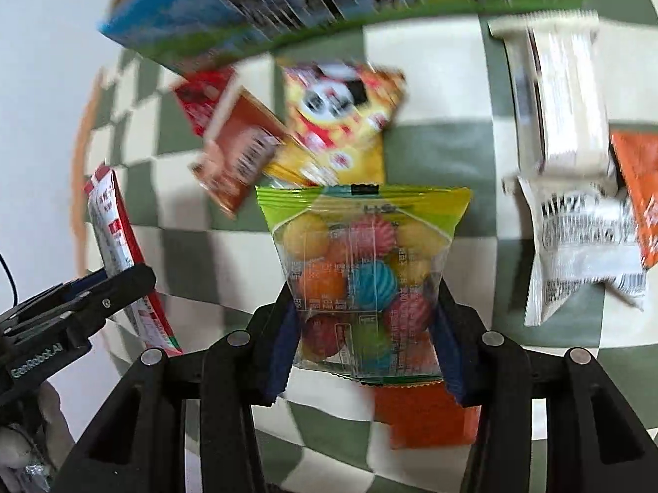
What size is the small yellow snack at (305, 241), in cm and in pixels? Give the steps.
True span ≈ 1.5 cm
Edge pixels: (305, 213), (305, 260)
Span in the image = 260 − 213 = 47 px
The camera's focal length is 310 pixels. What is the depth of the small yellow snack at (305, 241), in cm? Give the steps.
Distance = focal length × true span ÷ span in the image = 310 × 1.5 ÷ 47 = 9.9 cm
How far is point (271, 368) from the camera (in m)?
0.067
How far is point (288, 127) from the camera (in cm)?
20.5
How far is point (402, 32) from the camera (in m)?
0.180
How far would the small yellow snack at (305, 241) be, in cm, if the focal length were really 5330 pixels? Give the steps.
Distance = focal length × true span ÷ span in the image = 5330 × 1.5 ÷ 47 = 170.1 cm
